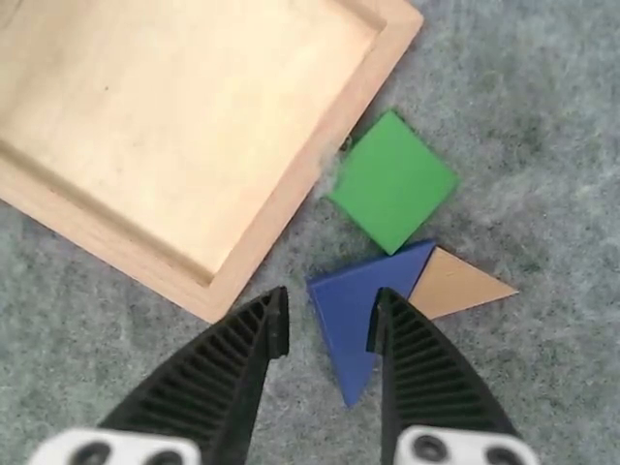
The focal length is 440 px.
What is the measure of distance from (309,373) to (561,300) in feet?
0.330

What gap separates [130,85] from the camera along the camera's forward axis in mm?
146

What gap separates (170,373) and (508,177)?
0.132 metres

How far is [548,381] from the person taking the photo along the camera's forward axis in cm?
17.3

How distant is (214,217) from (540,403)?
5.73 inches

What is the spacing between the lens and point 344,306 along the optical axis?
0.154m

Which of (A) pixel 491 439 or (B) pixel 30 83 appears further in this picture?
(B) pixel 30 83

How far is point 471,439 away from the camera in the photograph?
7.3cm

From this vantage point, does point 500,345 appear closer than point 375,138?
No

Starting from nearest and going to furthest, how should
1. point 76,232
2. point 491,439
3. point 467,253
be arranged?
point 491,439 → point 76,232 → point 467,253

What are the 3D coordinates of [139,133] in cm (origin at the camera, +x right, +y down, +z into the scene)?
(-6.0, -3.4, 14.8)

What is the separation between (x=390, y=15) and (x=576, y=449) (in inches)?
7.20

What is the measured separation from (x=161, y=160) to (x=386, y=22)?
3.48 inches

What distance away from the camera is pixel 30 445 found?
0.155 meters

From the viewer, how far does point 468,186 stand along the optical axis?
0.525 ft

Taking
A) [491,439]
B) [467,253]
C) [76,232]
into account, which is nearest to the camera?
[491,439]

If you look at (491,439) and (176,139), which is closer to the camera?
(491,439)

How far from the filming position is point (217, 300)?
5.84 inches

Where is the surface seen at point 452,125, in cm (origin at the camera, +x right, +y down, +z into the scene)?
(4.8, -3.8, 15.7)

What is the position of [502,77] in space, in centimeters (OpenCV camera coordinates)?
(6.5, -5.6, 15.6)

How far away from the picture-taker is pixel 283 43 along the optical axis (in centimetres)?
15.0

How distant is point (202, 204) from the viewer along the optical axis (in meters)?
0.152
